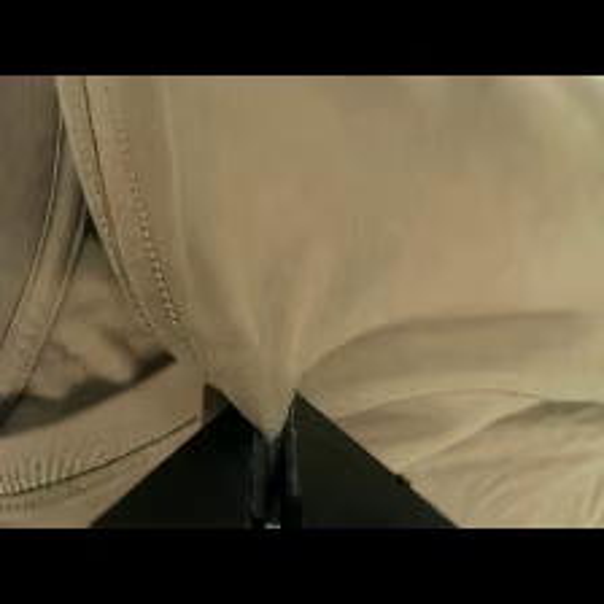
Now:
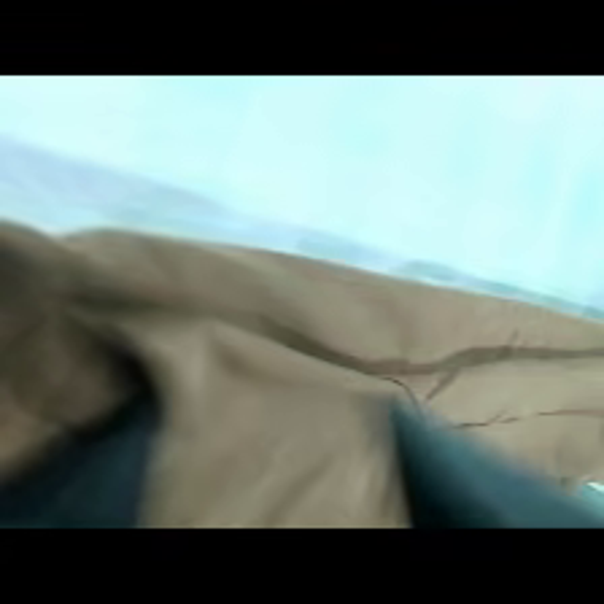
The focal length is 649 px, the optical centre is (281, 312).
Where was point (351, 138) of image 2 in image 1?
out of view
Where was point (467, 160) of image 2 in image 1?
out of view
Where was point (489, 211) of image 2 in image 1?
out of view
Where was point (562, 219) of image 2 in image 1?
out of view
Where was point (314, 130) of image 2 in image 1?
out of view
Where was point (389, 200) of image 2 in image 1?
out of view
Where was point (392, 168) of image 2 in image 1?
out of view
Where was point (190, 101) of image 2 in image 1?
out of view
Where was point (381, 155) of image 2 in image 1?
out of view
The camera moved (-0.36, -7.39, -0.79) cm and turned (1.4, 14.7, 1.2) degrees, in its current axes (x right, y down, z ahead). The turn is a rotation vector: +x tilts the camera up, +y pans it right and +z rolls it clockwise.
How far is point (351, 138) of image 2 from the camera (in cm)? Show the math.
In image 1: out of view, so can't triangulate
Estimated depth ≈ 25.9 cm
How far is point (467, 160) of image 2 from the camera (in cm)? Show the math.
In image 1: out of view, so can't triangulate
Estimated depth ≈ 31.8 cm
